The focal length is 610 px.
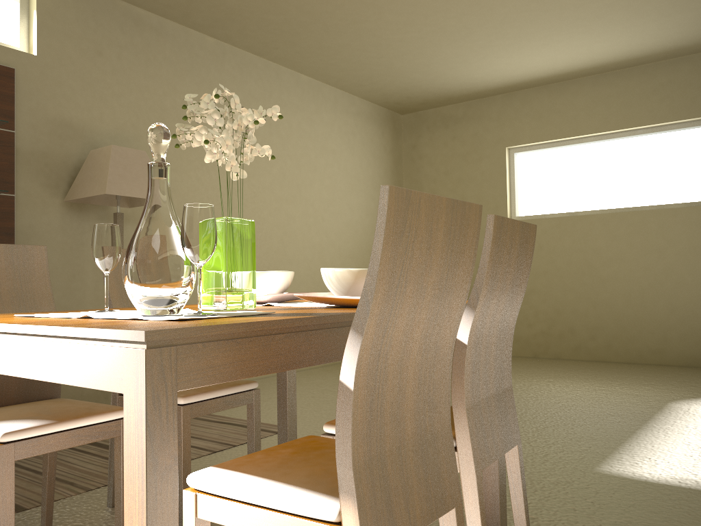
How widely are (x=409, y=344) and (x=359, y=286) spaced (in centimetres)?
52

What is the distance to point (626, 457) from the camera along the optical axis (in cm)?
290

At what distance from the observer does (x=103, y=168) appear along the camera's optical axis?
3891 millimetres

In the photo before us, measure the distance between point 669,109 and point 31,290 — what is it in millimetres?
5913

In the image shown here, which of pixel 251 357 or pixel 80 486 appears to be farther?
pixel 80 486

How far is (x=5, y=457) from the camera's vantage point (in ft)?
5.37

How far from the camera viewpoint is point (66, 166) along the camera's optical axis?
13.6ft

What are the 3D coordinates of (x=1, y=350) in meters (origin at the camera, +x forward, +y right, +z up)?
(1.21, -0.70, -0.17)

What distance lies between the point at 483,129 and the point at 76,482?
5.79 m

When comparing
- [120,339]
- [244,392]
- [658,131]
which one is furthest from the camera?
[658,131]

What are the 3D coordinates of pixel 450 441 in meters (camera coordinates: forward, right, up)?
(1.29, 0.21, -0.38)

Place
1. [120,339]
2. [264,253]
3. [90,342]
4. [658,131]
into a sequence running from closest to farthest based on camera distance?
[120,339], [90,342], [264,253], [658,131]

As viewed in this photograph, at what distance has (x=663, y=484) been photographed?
2519 mm

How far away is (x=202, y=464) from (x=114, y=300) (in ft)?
3.27

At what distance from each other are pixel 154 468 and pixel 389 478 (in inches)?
16.3

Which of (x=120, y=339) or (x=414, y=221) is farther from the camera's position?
(x=414, y=221)

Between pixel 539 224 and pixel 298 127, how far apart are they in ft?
9.29

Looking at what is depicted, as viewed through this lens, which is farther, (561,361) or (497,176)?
(497,176)

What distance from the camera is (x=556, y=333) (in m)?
6.55

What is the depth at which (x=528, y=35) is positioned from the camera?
5.30 meters

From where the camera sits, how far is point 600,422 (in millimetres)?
3618

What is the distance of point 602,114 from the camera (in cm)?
631

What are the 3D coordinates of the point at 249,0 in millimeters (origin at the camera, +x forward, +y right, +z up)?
(4558, -758, 1971)
